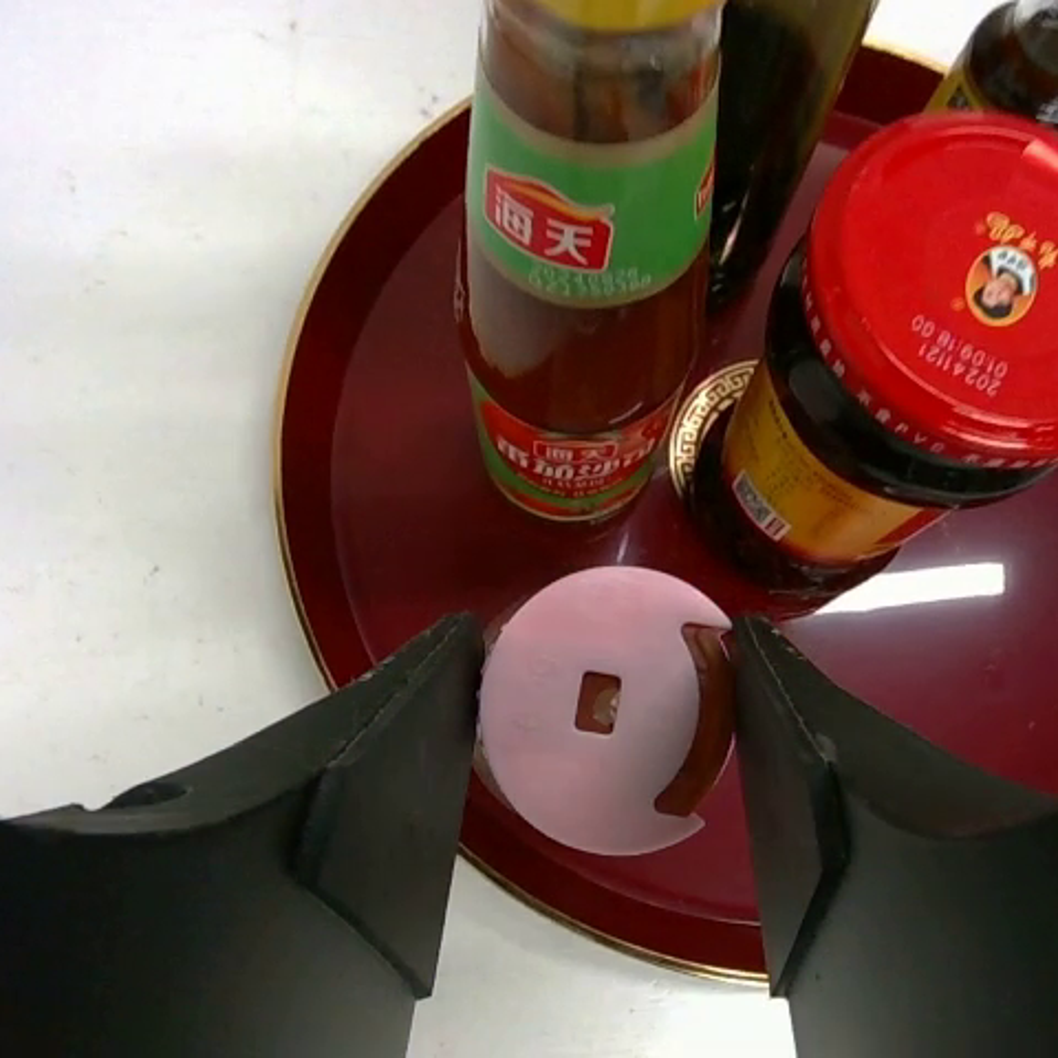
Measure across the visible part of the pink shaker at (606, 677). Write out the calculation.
True size ~ 4.5 cm
Endpoints: (606, 569), (606, 851)
Size in the image = 851 - 569 = 282 px
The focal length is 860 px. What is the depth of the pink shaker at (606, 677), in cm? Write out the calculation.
Distance from the camera = focal length * true size / size in the image = 860 * 4.5 / 282 = 13.7 cm
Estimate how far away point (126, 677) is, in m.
0.243
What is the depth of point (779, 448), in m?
0.187
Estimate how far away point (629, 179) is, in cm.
12.0
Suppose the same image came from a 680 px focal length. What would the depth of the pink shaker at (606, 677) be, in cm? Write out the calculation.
Distance from the camera = focal length * true size / size in the image = 680 * 4.5 / 282 = 10.9 cm
